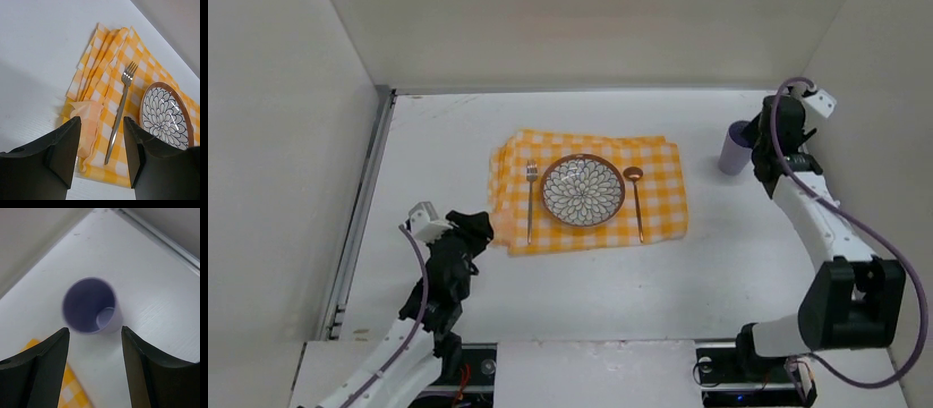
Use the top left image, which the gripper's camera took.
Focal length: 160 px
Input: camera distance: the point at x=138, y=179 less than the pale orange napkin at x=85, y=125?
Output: yes
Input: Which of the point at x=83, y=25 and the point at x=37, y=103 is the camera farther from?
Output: the point at x=83, y=25
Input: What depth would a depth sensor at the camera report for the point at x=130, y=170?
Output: approximately 4.2 inches
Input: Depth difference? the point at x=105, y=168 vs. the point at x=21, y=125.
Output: approximately 1.8 inches
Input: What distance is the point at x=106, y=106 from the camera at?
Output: approximately 11.6 inches
